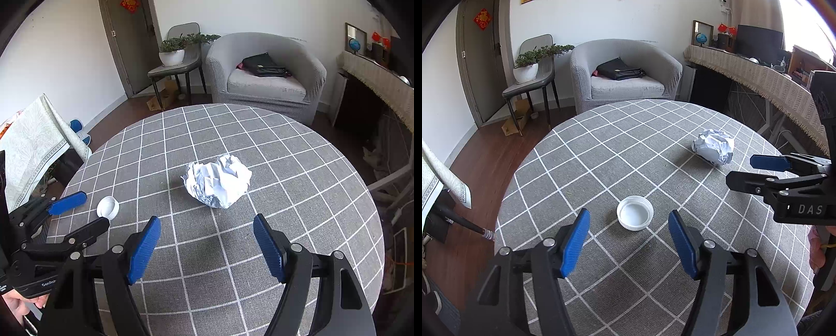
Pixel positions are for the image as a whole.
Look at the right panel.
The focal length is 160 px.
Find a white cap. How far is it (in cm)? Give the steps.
Pixel: (634, 212)
Edges: (616, 213), (653, 213)
Size in pixels = 653 - 616 = 37 px
Physical size ≈ 3.4 cm
Distance from the camera = focal length × physical size / size in pixels = 160 × 3.4 / 37 = 14.7 cm
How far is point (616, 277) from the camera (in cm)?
10.2
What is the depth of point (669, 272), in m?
0.105
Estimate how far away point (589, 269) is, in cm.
10.5
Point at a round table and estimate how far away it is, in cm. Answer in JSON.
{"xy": [654, 271], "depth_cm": 10.6}
